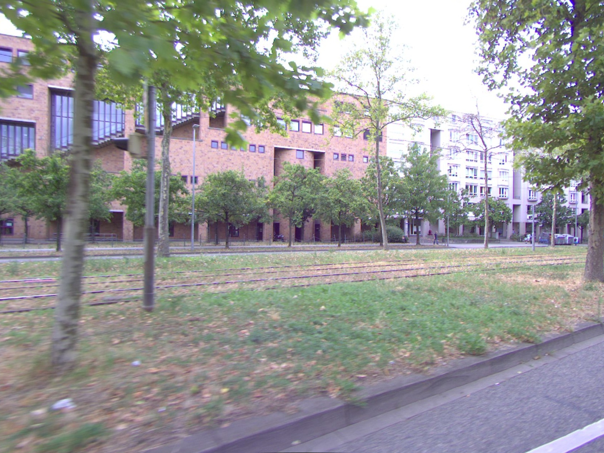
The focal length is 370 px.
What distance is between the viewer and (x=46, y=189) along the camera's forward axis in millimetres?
22909

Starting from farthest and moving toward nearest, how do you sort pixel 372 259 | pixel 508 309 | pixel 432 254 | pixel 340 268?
pixel 432 254 > pixel 372 259 > pixel 340 268 > pixel 508 309

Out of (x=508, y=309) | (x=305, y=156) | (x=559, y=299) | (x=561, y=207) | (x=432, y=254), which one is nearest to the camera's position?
(x=508, y=309)

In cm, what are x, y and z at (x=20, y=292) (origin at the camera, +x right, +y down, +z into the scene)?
(-565, 128, 750)

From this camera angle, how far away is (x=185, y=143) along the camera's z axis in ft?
148

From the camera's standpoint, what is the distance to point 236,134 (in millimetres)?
4479

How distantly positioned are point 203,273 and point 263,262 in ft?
11.8

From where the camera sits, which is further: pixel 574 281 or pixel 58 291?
pixel 574 281

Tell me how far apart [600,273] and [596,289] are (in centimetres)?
420

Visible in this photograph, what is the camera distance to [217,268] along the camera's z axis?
39.7 ft

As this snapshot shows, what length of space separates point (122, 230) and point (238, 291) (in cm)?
4017

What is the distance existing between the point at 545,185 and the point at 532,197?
220ft

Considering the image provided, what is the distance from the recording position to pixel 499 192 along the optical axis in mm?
63904

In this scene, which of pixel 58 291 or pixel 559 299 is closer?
pixel 559 299

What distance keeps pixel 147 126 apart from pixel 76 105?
2720mm

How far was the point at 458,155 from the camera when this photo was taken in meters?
61.0

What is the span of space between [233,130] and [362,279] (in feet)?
18.6

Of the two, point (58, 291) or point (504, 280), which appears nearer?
point (58, 291)

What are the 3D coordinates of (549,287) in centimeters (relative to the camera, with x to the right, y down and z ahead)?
(527, 125, 785)

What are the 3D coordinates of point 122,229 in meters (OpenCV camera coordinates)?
(-20.50, 0.31, 42.51)

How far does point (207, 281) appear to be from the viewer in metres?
9.20

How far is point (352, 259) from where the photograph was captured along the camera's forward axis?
53.0 ft

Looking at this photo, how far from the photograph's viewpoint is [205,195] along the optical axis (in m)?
26.9
